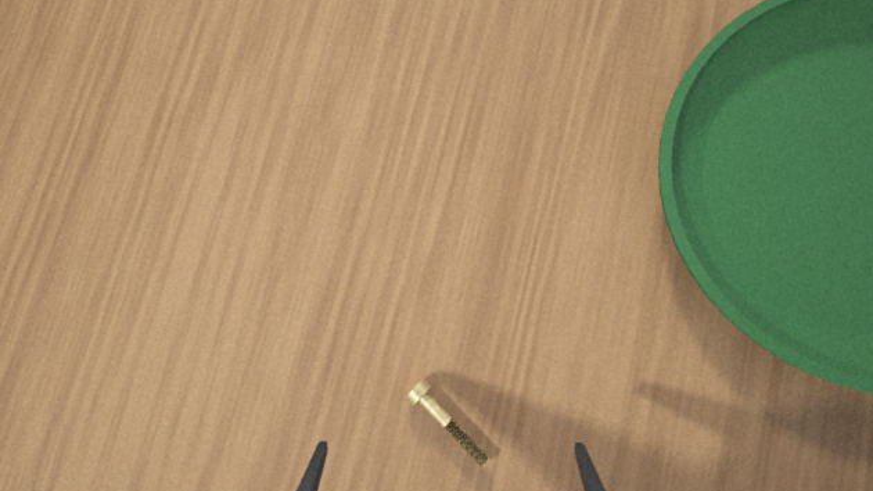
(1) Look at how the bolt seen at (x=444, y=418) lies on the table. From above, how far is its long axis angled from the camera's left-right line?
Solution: Around 44 degrees
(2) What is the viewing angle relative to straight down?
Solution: Around 11 degrees
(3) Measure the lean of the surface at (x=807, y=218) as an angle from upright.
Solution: Around 90 degrees
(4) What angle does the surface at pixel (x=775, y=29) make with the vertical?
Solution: Around 66 degrees
